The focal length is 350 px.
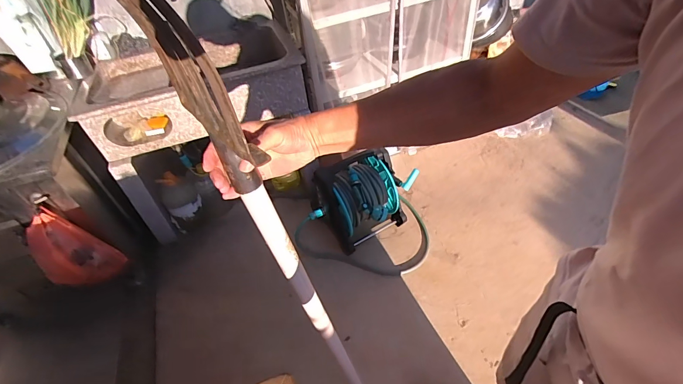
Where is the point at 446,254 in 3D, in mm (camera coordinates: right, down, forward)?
(421, 250, 1414)

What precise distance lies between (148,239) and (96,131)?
49.6 centimetres

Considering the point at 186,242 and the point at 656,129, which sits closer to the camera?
the point at 656,129

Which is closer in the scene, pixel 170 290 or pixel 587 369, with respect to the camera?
pixel 587 369

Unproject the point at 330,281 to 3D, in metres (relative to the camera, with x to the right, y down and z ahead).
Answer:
(-0.045, 0.353, 1.386)

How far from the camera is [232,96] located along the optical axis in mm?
1344

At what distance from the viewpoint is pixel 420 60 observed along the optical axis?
1657mm

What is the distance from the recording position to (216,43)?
1.62 metres

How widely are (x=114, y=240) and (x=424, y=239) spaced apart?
1256mm

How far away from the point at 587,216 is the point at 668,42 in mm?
1493

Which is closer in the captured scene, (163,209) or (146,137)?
(146,137)

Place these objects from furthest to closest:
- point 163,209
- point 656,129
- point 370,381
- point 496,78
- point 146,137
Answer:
point 163,209 > point 146,137 > point 370,381 > point 496,78 > point 656,129

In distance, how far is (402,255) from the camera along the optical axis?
4.730 ft

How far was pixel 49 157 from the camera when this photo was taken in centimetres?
119.0

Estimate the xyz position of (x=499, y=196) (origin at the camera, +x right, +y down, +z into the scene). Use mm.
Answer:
(709, 20, 1585)

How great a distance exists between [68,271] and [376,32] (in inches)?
57.89

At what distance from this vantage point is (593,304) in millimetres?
342

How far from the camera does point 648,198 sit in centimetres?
23.9

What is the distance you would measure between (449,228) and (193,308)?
1.10 m

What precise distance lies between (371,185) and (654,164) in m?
1.16

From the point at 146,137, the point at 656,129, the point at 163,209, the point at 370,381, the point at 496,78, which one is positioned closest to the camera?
the point at 656,129

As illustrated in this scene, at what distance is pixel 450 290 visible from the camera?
1313 millimetres

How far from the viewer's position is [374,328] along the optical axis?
1246 mm
